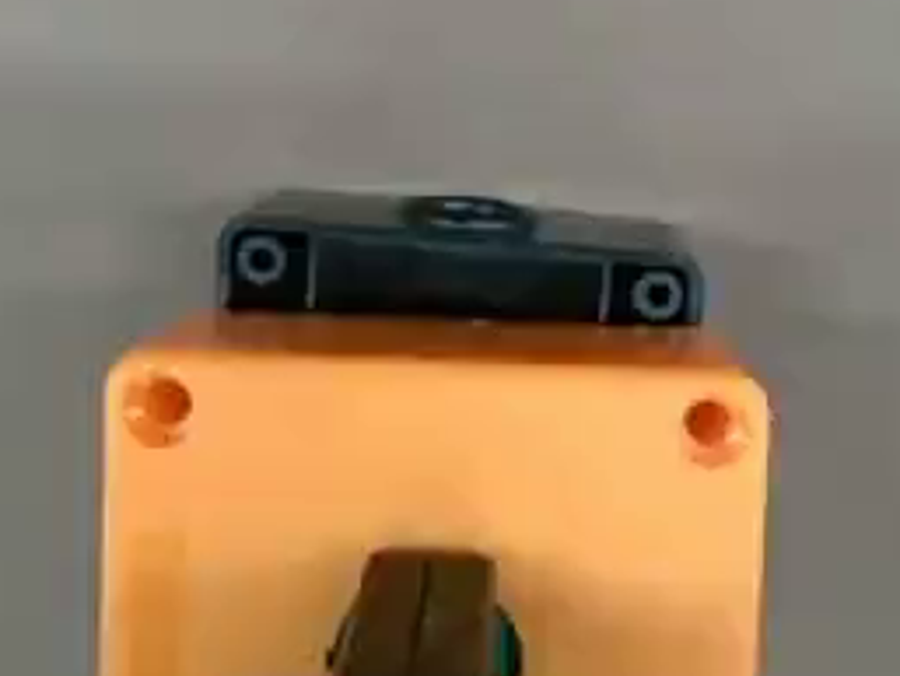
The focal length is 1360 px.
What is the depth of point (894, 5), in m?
0.218
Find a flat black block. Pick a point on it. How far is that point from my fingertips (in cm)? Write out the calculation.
Where the fingertips would meet: at (434, 628), depth ~ 15.6 cm
Flat black block: at (457, 264), depth ~ 19.3 cm
Ahead = object depth - fingertip depth = 19.3 - 15.6 = 3.7 cm
Right of the fingertips ~ 0.1 cm
Down from the fingertips ~ -4.0 cm
Distance = sqrt(ahead**2 + right**2 + down**2) = sqrt(3.7**2 + 0.1**2 + (-4.0)**2) = 5.4 cm
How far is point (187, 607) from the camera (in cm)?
16.3
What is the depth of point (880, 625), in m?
0.231
